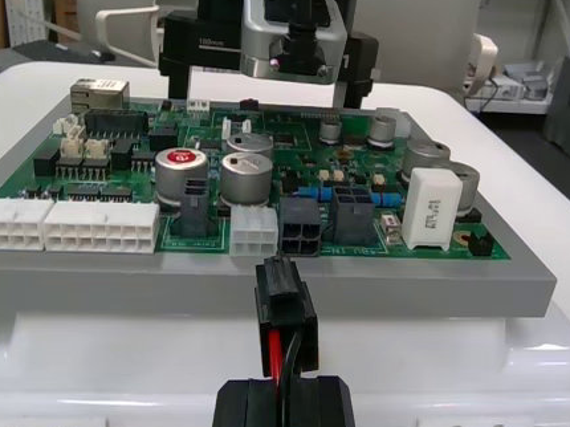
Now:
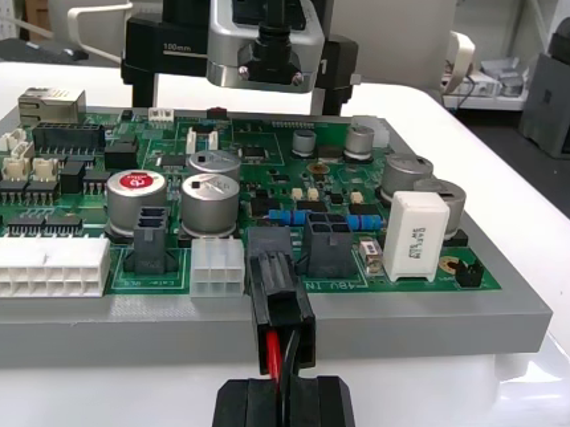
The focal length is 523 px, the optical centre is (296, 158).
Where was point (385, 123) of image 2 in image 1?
[406, 116]
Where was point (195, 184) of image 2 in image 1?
[233, 161]
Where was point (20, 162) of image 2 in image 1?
[75, 142]
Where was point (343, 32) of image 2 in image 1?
[365, 30]
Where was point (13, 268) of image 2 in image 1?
[79, 225]
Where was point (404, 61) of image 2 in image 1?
[427, 63]
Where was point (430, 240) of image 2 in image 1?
[444, 212]
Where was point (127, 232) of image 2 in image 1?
[173, 202]
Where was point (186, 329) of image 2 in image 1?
[227, 283]
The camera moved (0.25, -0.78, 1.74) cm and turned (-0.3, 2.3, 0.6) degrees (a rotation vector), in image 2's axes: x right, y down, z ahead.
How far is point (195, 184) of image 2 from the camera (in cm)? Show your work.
In image 1: (233, 161)
Lens distortion: small
With the camera's turn undone = (233, 161) rotated by (0.3, -2.3, -0.6) degrees = (212, 159)
Shift in y = 159 - 184 = -25 px
Pixels from centre = 159 - 158 = 1 px
Depth = (focal length · move down - pixels from centre · move ahead) / shift = (523 · (-0.78) - 1 · 1.74) / (-25) = (-407.94 - 1.74) / (-25) = -409.68 / (-25) = 16.4 cm
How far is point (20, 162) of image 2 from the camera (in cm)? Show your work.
In image 1: (75, 142)
Lens distortion: small
With the camera's turn undone = (75, 142) rotated by (0.3, -2.3, -0.6) degrees = (50, 141)
Shift in x = 50 - 20 = 30 px
Pixels from centre = 50 - 296 = -246 px
Depth = (focal length · move right - pixels from centre · move ahead) / shift = (523 · 0.25 - (-246) · 1.74) / 30 = (130.75 - (-428.04)) / 30 = 558.79 / 30 = 18.6 cm
